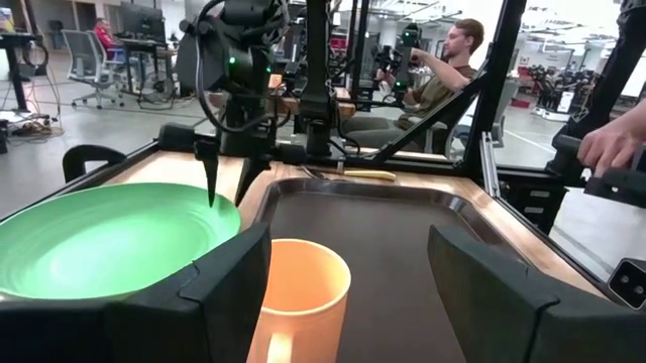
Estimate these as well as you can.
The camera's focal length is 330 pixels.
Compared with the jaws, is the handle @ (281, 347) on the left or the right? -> left
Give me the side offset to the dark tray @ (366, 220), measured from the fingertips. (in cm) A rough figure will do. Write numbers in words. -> right by six centimetres
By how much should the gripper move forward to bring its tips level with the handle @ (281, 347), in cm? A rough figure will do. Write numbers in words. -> six centimetres
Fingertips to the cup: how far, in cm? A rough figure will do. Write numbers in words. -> thirteen centimetres
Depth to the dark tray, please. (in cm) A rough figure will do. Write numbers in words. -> fifty-three centimetres
